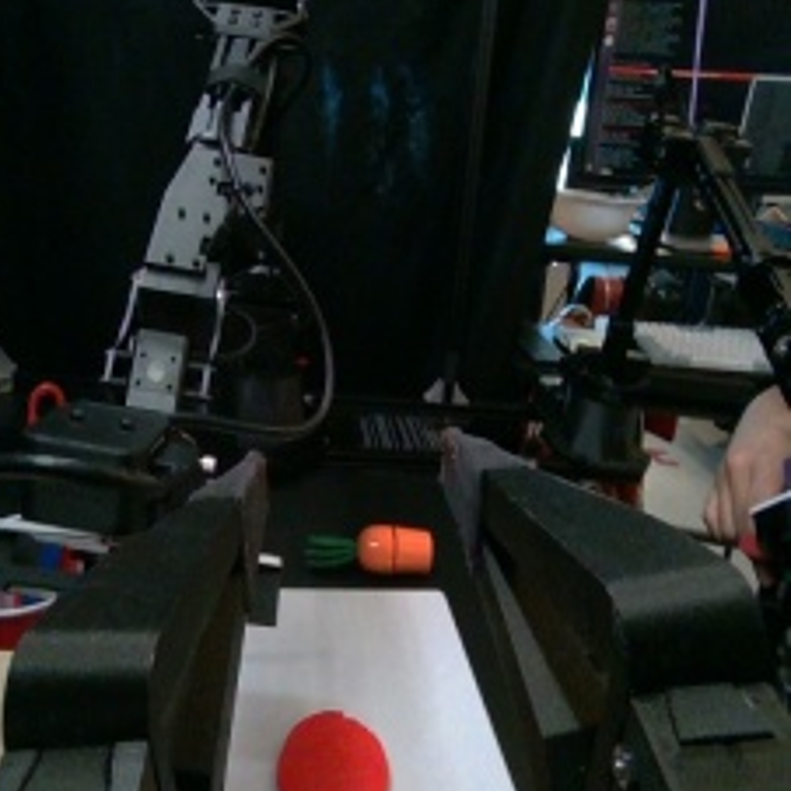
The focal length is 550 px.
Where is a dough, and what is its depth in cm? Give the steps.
Pixel: (334, 768)
Edge pixels: (278, 766), (390, 766)
Apparent size = 390 - 278 = 112 px
Actual size: about 7.3 cm
Depth = focal length * actual size / apparent size = 550 * 7.3 / 112 = 35.8 cm
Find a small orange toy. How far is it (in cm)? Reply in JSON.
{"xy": [390, 551], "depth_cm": 52.8}
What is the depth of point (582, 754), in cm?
9.9
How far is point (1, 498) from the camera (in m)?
0.591
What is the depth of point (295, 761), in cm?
35.5
